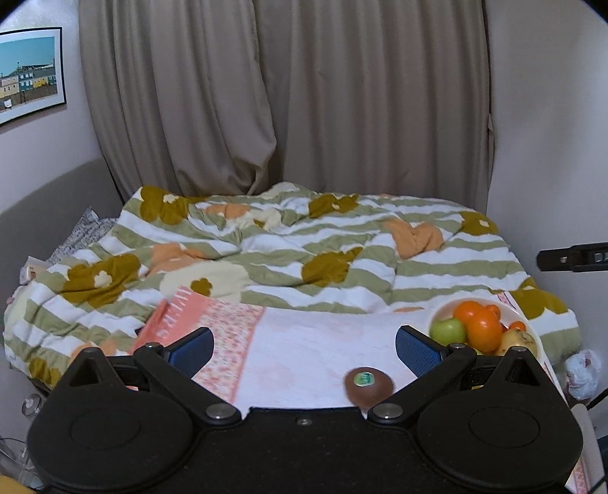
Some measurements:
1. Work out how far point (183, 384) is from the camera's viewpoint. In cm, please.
7.3
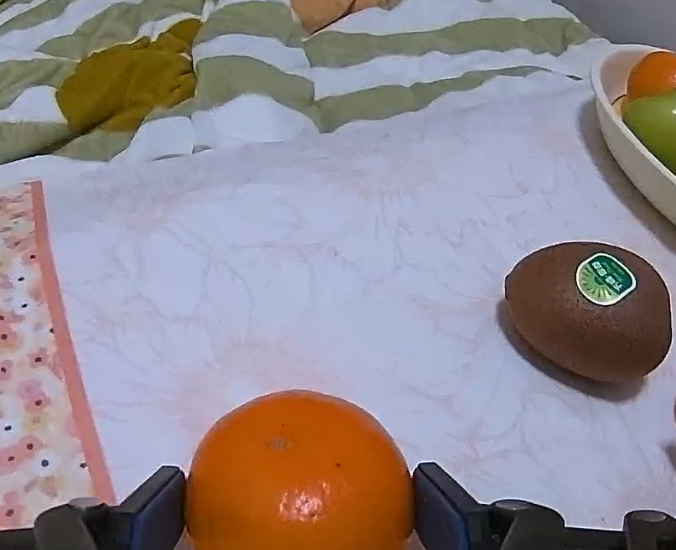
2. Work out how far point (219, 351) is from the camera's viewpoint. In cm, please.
20.3
